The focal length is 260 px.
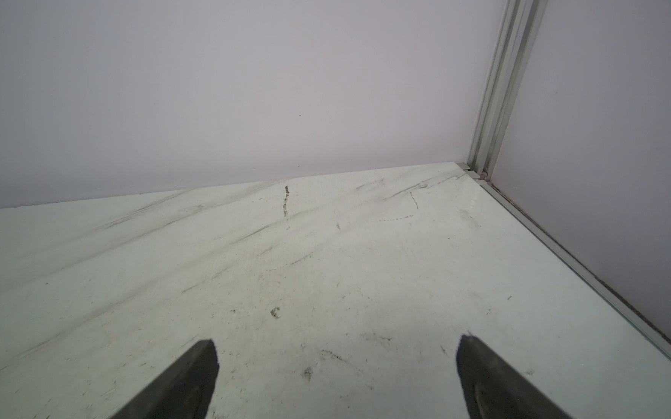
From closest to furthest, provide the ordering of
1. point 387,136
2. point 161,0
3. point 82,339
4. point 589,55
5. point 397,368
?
point 397,368
point 82,339
point 589,55
point 161,0
point 387,136

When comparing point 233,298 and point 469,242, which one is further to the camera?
point 469,242

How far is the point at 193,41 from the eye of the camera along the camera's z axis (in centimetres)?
30.8

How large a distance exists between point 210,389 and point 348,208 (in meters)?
0.26

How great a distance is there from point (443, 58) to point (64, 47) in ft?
1.56

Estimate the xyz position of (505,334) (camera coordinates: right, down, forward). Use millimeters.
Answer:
(133, 91, 202)

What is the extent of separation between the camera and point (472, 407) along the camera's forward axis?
89mm

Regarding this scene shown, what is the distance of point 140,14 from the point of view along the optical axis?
288 millimetres

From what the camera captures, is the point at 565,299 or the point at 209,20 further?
the point at 209,20

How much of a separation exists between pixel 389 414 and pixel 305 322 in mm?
85

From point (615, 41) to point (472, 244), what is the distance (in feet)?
0.73

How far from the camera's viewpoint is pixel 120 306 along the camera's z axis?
0.23 m

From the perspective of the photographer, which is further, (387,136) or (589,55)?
(387,136)

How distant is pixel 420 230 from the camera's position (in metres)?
0.30

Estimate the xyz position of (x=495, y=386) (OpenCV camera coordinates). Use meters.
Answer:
(0.046, 0.047, 0.074)

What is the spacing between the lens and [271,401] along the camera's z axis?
0.565ft

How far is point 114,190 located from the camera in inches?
15.47

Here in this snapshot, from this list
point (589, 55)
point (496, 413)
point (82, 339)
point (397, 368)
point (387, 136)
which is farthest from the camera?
point (387, 136)

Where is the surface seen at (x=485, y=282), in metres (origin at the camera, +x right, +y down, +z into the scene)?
(0.140, 0.064, 0.240)

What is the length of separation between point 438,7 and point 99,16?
0.40 metres

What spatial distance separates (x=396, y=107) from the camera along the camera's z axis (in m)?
0.39

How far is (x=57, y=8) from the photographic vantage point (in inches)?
10.85
